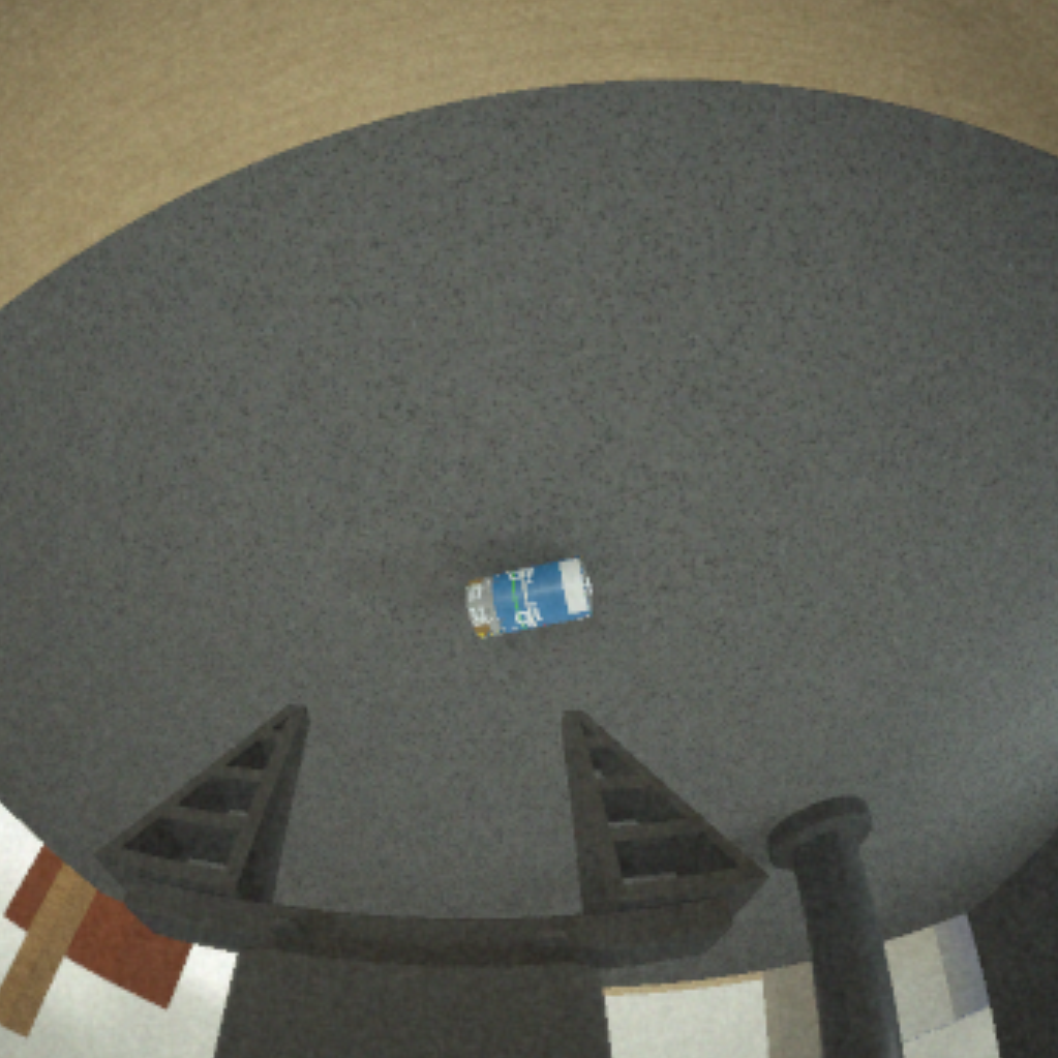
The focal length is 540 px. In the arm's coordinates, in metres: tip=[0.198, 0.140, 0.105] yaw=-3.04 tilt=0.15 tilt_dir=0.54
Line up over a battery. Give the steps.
Battery: at (529, 597)
Going straight down, the gripper lands at: (492, 463)
Error right in the picture ~ 0.018 m
Error up in the picture ~ -0.047 m
Picture right, in the arm's axes = (cos(yaw), sin(yaw)) = (cos(-3.04), sin(-3.04)) = (-0.995, -0.101)
Picture up, in the arm's axes = (-sin(yaw), cos(yaw)) = (0.101, -0.995)
Move = error right * picture right + error up * picture up = 0.018 * (-0.995, -0.101) + (-0.047) * (0.101, -0.995) = (-0.023, 0.045) m
New position = tip + move = (0.198, 0.140) + (-0.023, 0.045) = (0.175, 0.185) m
Length of the move = sqrt((-0.023)**2 + 0.045**2) = 0.051 m
Lined up already (within 0.02 m)? 0.051 >= 0.02, so no
